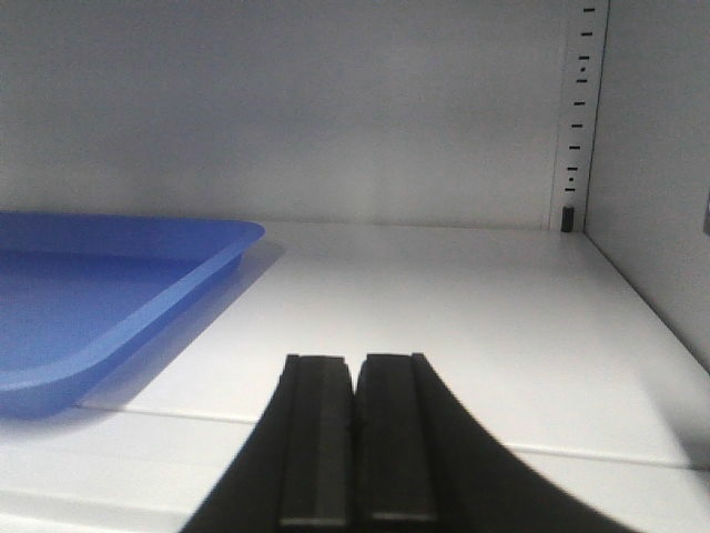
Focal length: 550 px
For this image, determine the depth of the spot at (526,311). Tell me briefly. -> Looking through the camera, the spot at (526,311) is about 35.9 centimeters away.
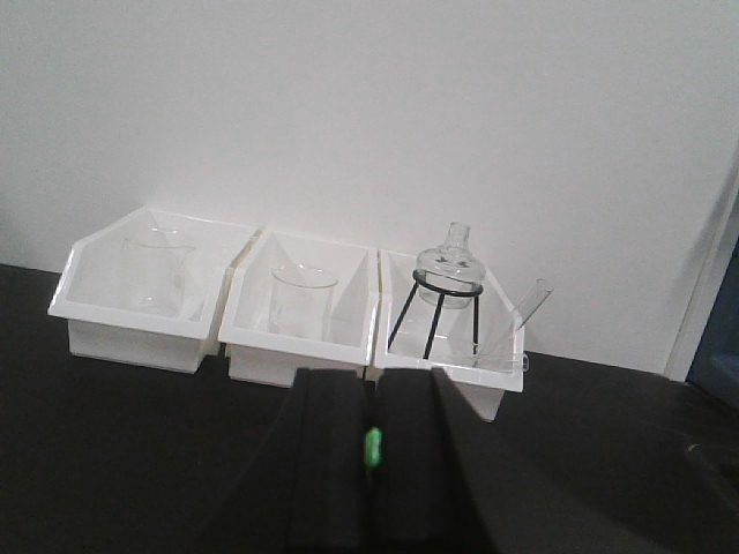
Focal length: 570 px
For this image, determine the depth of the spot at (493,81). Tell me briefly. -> Looking through the camera, the spot at (493,81) is about 71.1 centimeters away.
